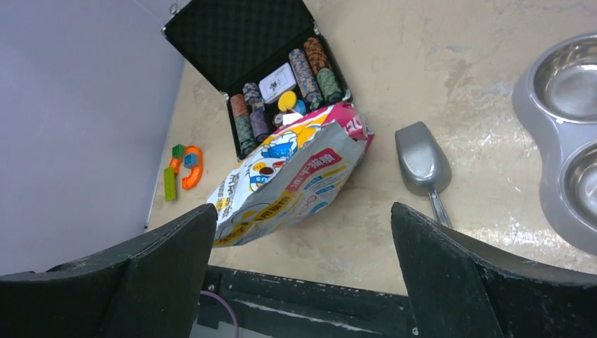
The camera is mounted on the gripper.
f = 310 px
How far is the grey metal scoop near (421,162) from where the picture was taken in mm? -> 502 millimeters.
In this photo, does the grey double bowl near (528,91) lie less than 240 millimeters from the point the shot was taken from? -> No.
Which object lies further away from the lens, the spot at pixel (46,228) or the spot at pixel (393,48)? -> The spot at pixel (46,228).
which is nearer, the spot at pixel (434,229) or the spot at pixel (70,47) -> The spot at pixel (434,229).
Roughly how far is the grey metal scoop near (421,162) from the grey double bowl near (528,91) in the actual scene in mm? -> 178 millimeters.
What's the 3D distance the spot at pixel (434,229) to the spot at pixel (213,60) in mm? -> 743 millimeters.
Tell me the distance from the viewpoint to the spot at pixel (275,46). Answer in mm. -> 729 millimeters.
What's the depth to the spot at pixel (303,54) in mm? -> 703 millimeters.
